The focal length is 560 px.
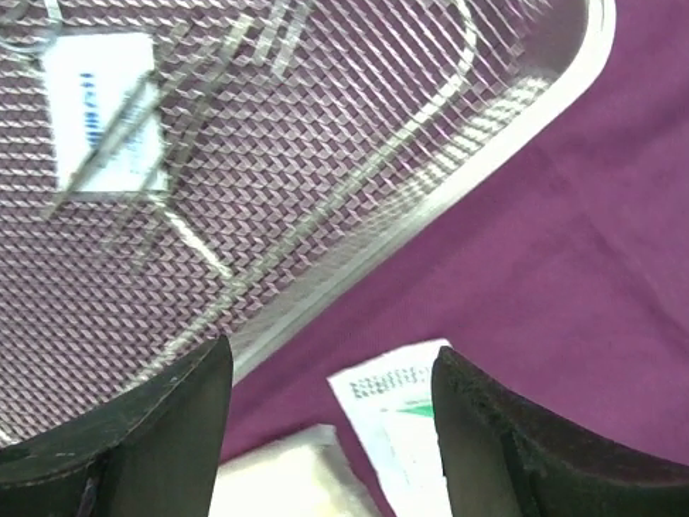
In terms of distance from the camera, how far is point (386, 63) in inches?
9.06

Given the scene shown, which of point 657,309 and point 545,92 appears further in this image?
point 657,309

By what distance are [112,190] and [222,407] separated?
14.7 cm

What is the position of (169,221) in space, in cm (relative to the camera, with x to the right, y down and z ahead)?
(-8.0, -1.7, 25.2)

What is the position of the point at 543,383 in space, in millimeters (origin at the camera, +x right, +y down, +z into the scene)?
(94, 59, 259)

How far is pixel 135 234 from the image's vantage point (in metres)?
0.254

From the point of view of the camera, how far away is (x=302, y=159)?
24.1 centimetres

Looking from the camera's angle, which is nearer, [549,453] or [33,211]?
[549,453]

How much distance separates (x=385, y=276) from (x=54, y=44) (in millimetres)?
173

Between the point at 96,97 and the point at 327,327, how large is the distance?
0.468 ft

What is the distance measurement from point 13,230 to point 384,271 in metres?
0.176

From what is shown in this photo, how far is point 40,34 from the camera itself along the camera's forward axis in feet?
0.773

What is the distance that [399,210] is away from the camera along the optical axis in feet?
0.645

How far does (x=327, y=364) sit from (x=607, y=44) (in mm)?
173

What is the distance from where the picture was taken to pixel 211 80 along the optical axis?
0.772 feet

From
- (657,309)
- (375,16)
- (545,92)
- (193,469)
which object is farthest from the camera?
(657,309)

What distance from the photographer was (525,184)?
238mm

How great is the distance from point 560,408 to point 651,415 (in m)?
0.042

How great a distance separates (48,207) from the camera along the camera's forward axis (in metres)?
0.255

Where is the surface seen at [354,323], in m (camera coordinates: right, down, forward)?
(0.004, 0.030, 0.258)

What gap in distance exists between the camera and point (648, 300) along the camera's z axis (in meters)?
0.247

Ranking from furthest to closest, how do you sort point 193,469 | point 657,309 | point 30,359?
point 30,359 → point 657,309 → point 193,469

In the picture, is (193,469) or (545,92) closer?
(193,469)
